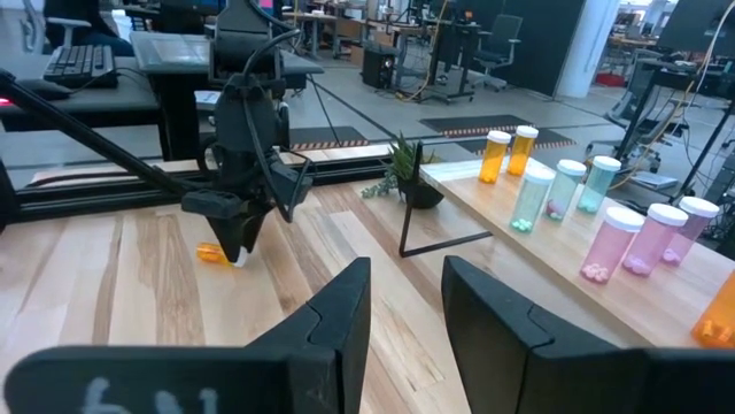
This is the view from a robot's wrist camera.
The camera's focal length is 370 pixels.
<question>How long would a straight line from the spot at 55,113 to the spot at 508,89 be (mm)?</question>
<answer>6098mm</answer>
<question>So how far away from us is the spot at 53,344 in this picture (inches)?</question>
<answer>14.8in</answer>
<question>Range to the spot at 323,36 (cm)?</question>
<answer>531.2cm</answer>
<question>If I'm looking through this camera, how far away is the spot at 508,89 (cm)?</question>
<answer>576.0cm</answer>
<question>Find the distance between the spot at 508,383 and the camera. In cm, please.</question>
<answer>6.4cm</answer>
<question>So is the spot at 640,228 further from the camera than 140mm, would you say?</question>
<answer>Yes</answer>
